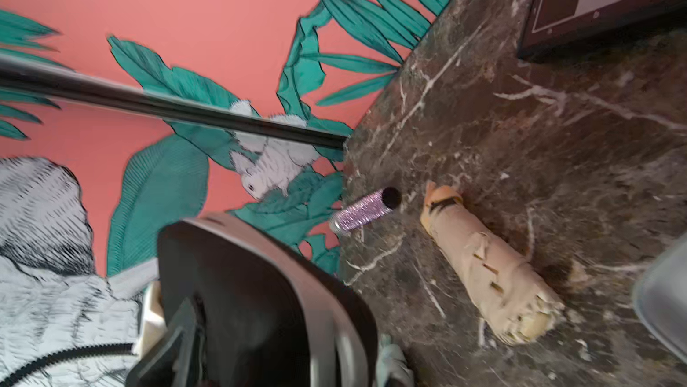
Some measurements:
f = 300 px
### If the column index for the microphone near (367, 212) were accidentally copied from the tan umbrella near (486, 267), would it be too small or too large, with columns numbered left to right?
too large

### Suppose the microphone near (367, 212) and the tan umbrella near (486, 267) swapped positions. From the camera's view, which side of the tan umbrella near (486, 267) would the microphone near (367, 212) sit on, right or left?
right

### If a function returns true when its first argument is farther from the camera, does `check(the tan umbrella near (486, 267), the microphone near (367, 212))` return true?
no

